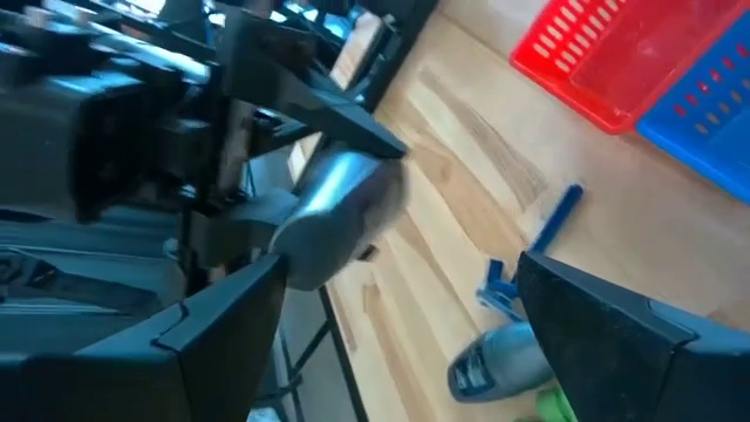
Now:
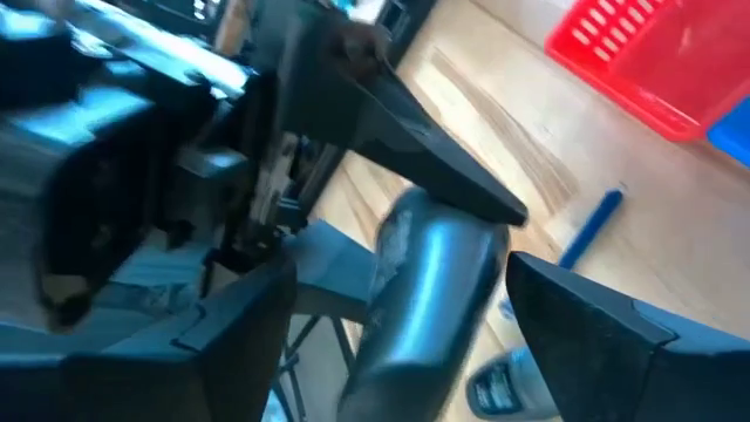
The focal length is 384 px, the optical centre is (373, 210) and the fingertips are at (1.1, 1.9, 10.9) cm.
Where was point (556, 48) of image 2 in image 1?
[519, 61]
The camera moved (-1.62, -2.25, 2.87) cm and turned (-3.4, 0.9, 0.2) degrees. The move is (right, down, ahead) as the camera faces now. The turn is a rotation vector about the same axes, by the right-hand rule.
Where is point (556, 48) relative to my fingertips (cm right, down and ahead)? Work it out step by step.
Match in image 1: (519, 61)
Lens distortion: small
Corrected for the turn = (519, 61) rotated by (3.4, -0.9, -0.2) degrees = (515, 35)
Shift in x = 515 − 556 = -41 px
Pixels from centre = 515 − 373 = 142 px
Depth = (focal length × move right − pixels from centre × move ahead) ÷ shift = (384 × (-1.62) − 142 × 2.87) ÷ (-41) = (-622.08 − 407.54) ÷ (-41) = -1029.62 ÷ (-41) = 25.1 cm
Right of the camera ≈ 12.1 cm
Down from the camera ≈ -10.7 cm
Offset = (right, down, depth) − fingertips = (12.1, -10.7, 25.1) − (1.1, 1.9, 10.9) = (11.0, -12.6, 14.2) cm
Would the fingertips close on that exact spot? no
